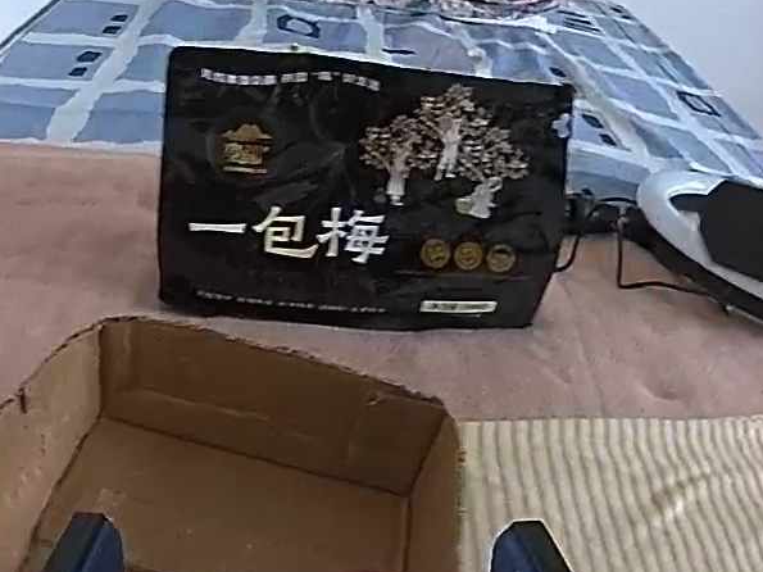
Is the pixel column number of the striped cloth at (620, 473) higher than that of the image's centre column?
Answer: yes
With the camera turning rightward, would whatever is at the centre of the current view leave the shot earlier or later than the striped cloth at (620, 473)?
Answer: earlier
